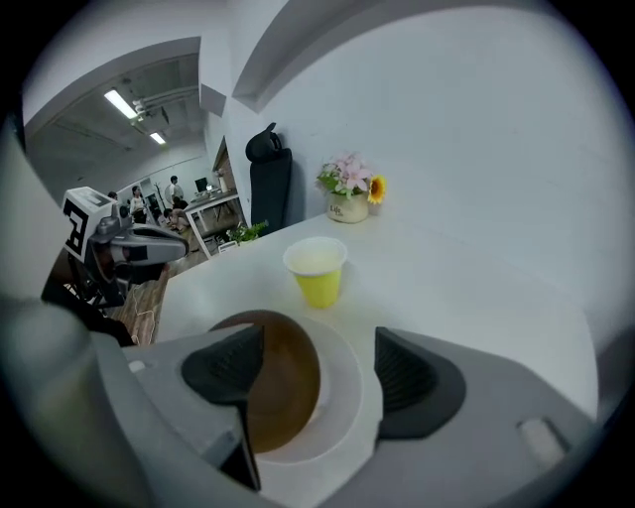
The estimated depth of the surface at x=320, y=298 from the camera is 0.18 m.
The distance between the lens and the surface at x=415, y=180 is 0.32 m.
The surface at x=418, y=253 appears at a camera distance of 0.27 m.
From the camera's viewpoint, the closer of the surface at x=252, y=329 and the surface at x=326, y=191 is the surface at x=252, y=329.
The segment joining the surface at x=196, y=329 and the surface at x=326, y=191 has a length of 0.45 m.
Behind the surface at x=196, y=329, at a greater camera distance, sits the surface at x=350, y=130, by 0.21 m.
